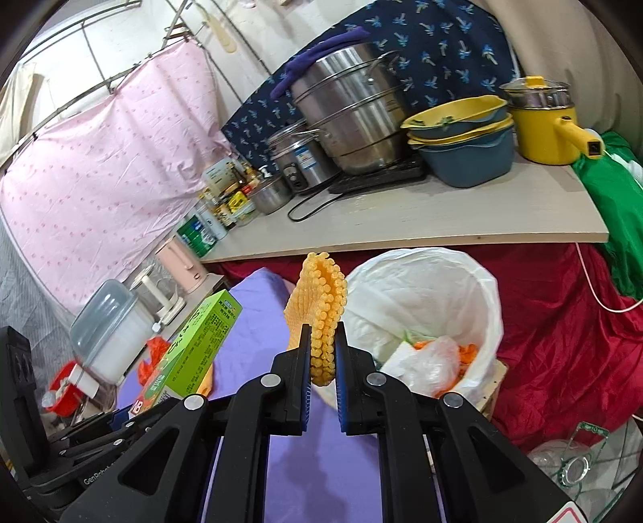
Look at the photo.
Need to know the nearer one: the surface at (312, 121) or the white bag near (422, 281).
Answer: The white bag near (422, 281).
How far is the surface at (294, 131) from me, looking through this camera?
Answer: 75.3 centimetres.
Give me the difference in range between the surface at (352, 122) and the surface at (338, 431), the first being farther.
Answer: 25.5 centimetres.
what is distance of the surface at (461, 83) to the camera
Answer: 49.0 centimetres.
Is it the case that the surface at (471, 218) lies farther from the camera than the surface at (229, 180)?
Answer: Nope.
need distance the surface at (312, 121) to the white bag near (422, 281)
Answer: 47.1 centimetres.
